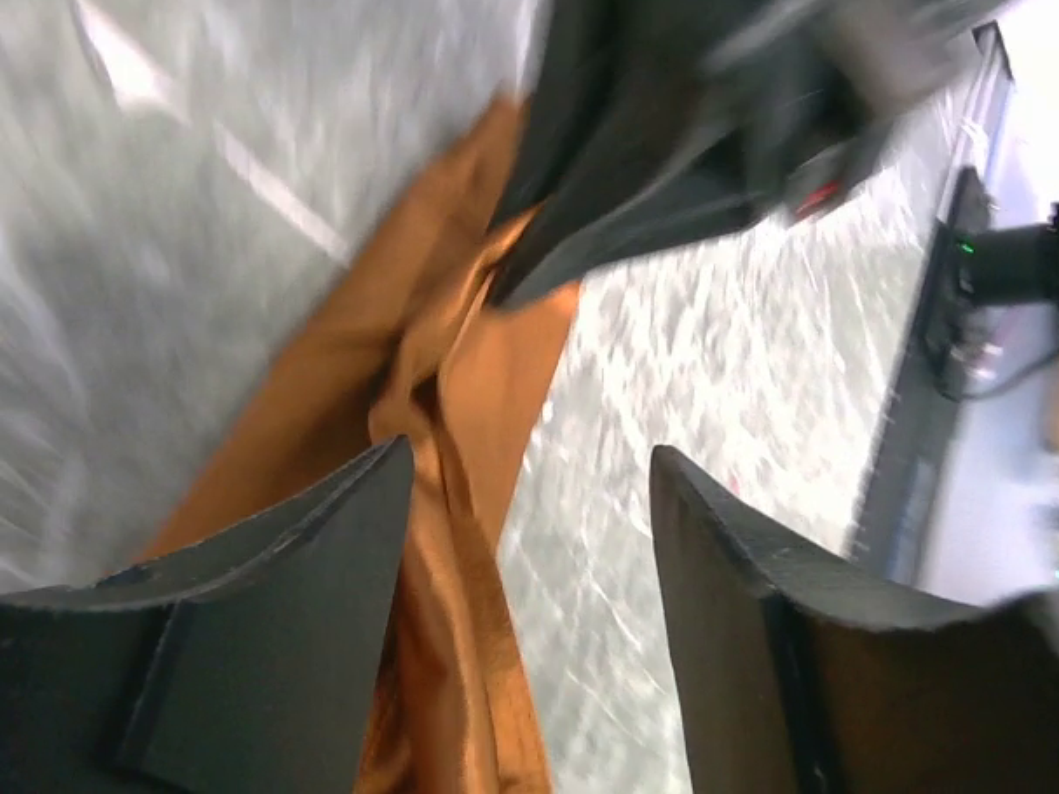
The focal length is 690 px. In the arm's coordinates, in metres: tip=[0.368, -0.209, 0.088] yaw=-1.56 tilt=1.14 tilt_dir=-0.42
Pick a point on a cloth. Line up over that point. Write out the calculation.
Cloth: at (450, 728)
Where the gripper would land: (419, 456)
Error right in the image ≈ 0.003 m
Error up in the image ≈ -0.067 m
Image right, in the arm's axes = (cos(yaw), sin(yaw)) = (cos(-1.56), sin(-1.56)) = (0.011, -1.000)
Image up, in the arm's axes = (-sin(yaw), cos(yaw)) = (1.000, 0.011)
Move = error right × image right + error up × image up = 0.003 × (0.011, -1.000) + (-0.067) × (1.000, 0.011) = (-0.067, -0.004) m
New position = tip + move = (0.368, -0.209) + (-0.067, -0.004) = (0.301, -0.213) m
Length of the move = √((-0.067)² + (-0.004)²) = 0.067 m
Lined up to begin with (within 0.02 m)? 0.067 ≥ 0.02, so no
